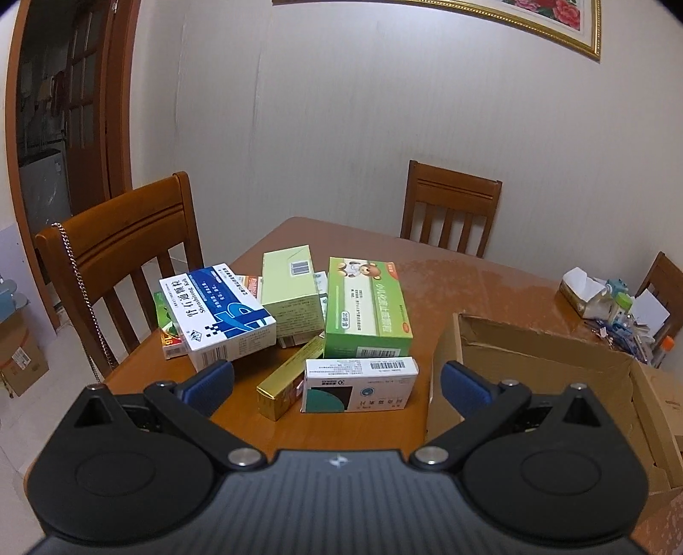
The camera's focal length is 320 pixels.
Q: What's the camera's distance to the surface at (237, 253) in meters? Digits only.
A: 1.66
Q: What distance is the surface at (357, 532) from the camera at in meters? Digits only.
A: 0.04
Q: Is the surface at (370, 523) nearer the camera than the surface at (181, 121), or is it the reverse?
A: surface at (370, 523)
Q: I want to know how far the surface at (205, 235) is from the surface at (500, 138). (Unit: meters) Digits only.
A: 1.56
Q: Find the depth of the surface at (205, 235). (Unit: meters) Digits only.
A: 1.68
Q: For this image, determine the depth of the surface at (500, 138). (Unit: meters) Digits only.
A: 1.04
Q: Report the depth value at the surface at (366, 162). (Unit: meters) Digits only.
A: 1.25
